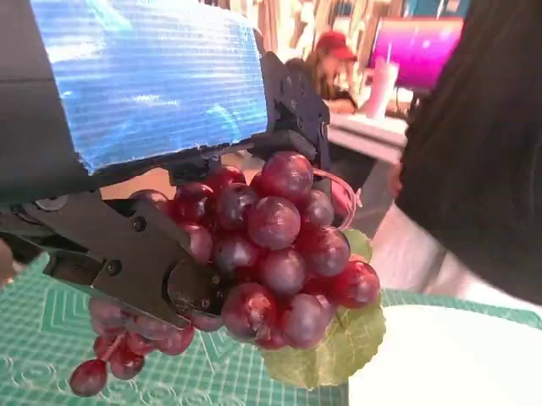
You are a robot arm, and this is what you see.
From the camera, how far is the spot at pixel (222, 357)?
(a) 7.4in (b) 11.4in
(b)
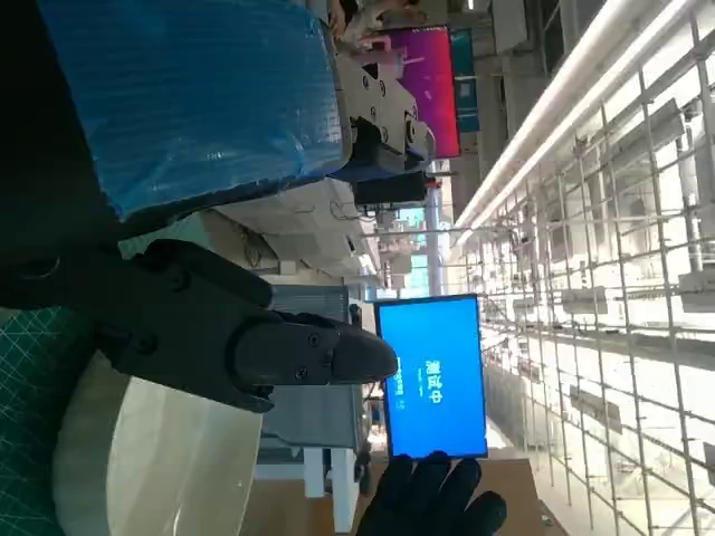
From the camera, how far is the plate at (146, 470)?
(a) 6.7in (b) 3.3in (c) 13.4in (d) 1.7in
(c)
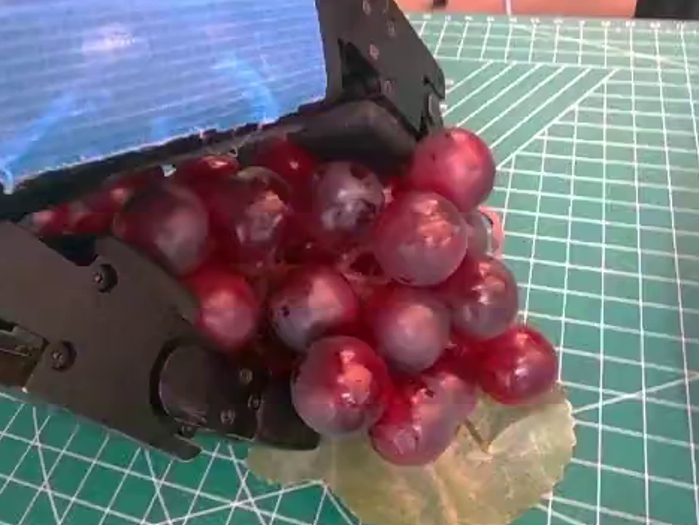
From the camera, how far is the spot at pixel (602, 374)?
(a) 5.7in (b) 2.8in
(a)
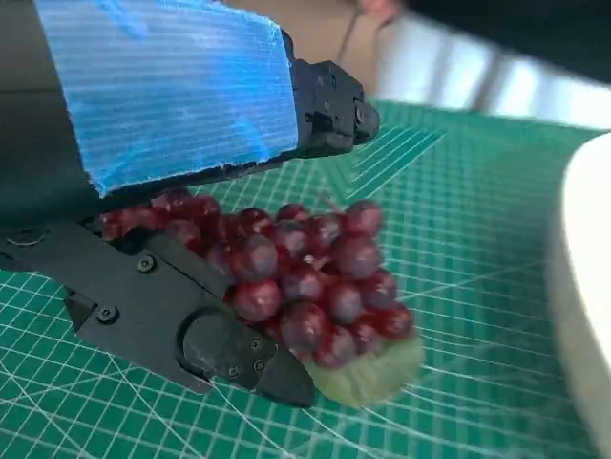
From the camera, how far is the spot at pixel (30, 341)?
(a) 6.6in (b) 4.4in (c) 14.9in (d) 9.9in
(a)
